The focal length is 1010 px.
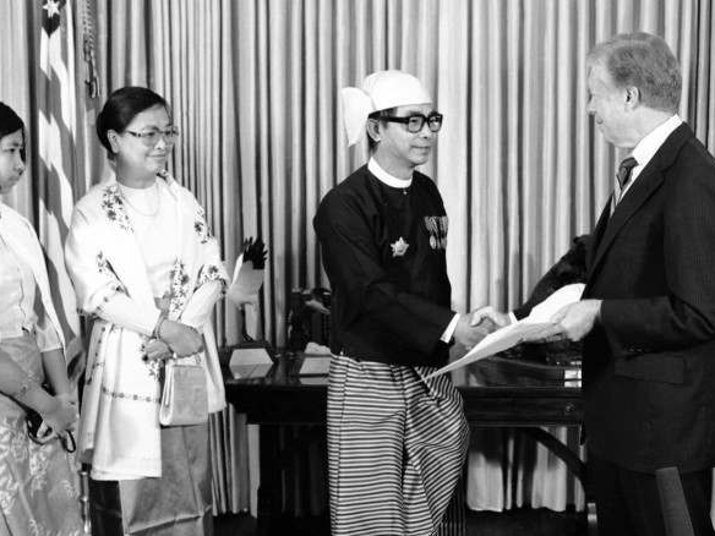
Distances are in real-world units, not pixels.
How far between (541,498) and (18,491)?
7.03ft

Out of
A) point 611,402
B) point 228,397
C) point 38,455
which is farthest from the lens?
point 228,397

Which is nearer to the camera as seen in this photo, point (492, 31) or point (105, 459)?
point (105, 459)

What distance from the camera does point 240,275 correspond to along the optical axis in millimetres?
3420

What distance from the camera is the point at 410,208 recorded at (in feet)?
8.94

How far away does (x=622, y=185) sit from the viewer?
2.03m

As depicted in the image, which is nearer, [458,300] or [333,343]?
[333,343]

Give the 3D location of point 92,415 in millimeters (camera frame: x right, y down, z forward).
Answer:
(-731, 407, 2788)

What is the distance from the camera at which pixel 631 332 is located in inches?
74.7

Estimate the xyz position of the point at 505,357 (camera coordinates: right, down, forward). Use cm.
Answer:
(52, 31, 352)

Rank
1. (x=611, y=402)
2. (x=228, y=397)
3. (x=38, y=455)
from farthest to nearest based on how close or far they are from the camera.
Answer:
(x=228, y=397), (x=38, y=455), (x=611, y=402)

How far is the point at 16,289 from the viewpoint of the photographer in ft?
8.19

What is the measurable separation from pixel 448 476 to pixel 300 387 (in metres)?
0.62

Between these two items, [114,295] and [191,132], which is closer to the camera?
[114,295]

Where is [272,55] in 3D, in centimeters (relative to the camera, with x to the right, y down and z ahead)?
(-32, -79, 375)

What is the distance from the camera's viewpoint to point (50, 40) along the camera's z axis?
10.2 feet

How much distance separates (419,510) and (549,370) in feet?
2.63

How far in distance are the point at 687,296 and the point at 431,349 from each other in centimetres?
85

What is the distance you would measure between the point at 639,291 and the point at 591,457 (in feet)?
1.27

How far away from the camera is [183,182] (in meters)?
3.80

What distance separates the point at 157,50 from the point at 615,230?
2.28 m

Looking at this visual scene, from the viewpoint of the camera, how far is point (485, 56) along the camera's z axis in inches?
147

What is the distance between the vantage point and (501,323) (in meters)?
2.55
